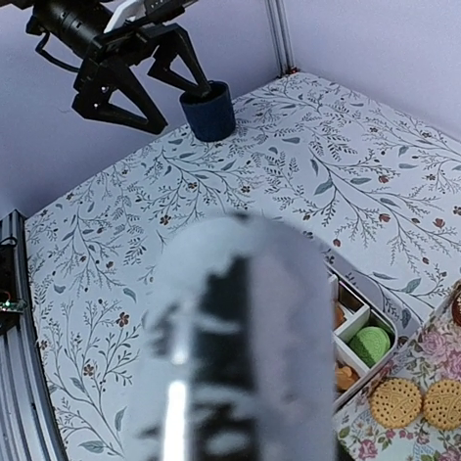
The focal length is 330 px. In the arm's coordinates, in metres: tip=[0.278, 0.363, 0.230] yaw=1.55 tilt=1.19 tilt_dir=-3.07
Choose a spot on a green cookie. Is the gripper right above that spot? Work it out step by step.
Green cookie: at (371, 345)
Going straight down, the gripper lands at: (292, 452)
Offset right in the image ≈ 0.082 m
Offset up in the image ≈ 0.082 m
Image right, in the arm's axes = (cos(yaw), sin(yaw)) = (cos(1.55), sin(1.55)) = (0.021, 1.000)
Image up, in the arm's axes = (-sin(yaw), cos(yaw)) = (-1.000, 0.021)
Move = offset right × image right + offset up × image up = 0.082 × (0.021, 1.000) + 0.082 × (-1.000, 0.021) = (-0.080, 0.084) m
Target = tip + move = (0.278, 0.363) + (-0.080, 0.084) = (0.198, 0.447) m
Length of the move = √((-0.080)² + 0.084²) = 0.116 m
Lined up (within 0.02 m)? 0.116 ≥ 0.02, so no
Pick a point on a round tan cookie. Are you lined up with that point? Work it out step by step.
Round tan cookie: at (446, 398)
Going straight down, the gripper lands at: (292, 452)
Offset right in the image ≈ 0.146 m
Offset up in the image ≈ 0.019 m
Image right, in the arm's axes = (cos(yaw), sin(yaw)) = (cos(1.55), sin(1.55)) = (0.021, 1.000)
Image up, in the arm's axes = (-sin(yaw), cos(yaw)) = (-1.000, 0.021)
Move = offset right × image right + offset up × image up = 0.146 × (0.021, 1.000) + 0.019 × (-1.000, 0.021) = (-0.016, 0.146) m
Target = tip + move = (0.278, 0.363) + (-0.016, 0.146) = (0.262, 0.509) m
Length of the move = √((-0.016)² + 0.146²) = 0.147 m
Lined up (within 0.02 m)? 0.147 ≥ 0.02, so no
